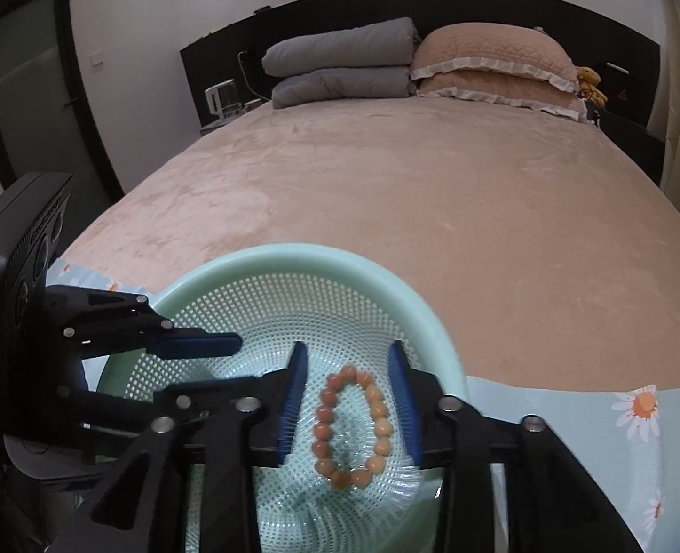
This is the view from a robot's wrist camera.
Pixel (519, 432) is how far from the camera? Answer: approximately 6.4 cm
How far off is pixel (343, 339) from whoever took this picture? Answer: approximately 19.7 cm
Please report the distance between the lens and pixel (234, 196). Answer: approximately 43.3 cm
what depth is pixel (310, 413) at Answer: approximately 17.7 cm
